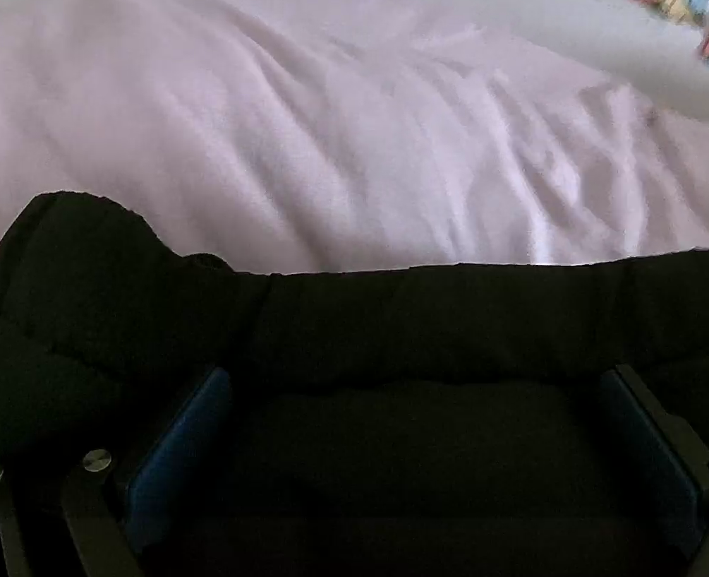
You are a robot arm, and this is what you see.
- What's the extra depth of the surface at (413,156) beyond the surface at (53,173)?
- 2.6 in
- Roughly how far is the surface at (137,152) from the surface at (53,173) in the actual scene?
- 1.4 in
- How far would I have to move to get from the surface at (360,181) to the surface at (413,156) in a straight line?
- 1.3 in
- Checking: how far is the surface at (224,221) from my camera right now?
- 5.8 in
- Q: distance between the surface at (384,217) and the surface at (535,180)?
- 4.2 in
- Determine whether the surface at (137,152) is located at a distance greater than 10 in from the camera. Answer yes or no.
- no
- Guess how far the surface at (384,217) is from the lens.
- 7.1 in
